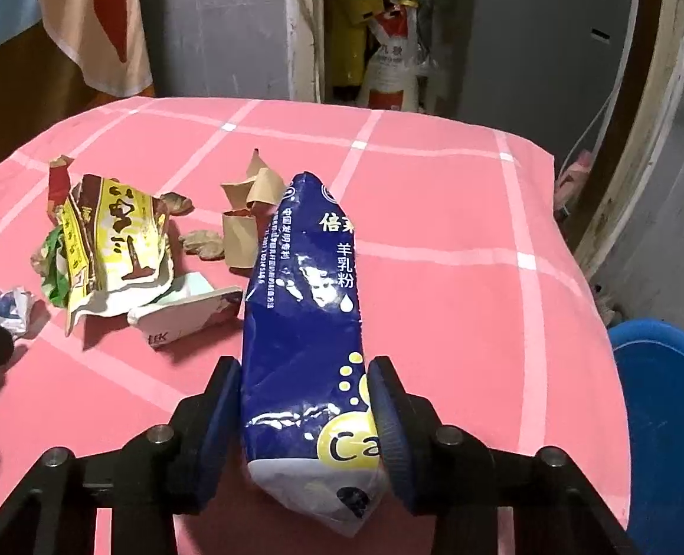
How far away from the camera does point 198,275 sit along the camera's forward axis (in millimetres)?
157

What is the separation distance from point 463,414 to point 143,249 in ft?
0.492

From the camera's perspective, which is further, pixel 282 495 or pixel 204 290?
pixel 204 290

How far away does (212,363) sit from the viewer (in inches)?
5.03

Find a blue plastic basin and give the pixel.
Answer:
[675, 445]

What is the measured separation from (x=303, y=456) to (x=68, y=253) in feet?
0.432

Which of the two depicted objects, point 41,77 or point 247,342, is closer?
point 247,342

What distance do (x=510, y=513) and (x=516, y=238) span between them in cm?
12.6

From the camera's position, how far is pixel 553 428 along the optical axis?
0.107 meters

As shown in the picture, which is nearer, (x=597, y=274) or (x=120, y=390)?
(x=120, y=390)

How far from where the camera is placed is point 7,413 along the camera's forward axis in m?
0.096

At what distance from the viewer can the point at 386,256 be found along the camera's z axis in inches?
6.76

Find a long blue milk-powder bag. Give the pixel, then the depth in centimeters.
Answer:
[303,304], 13.7 centimeters

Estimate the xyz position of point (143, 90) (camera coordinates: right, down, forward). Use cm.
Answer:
(-29.5, -28.8, 43.8)

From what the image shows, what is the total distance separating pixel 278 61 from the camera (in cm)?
55.2

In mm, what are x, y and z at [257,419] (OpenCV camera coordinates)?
(-25, 44, 104)

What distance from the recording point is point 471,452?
0.072m

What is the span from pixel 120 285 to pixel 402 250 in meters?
0.130

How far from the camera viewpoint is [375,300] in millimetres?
153
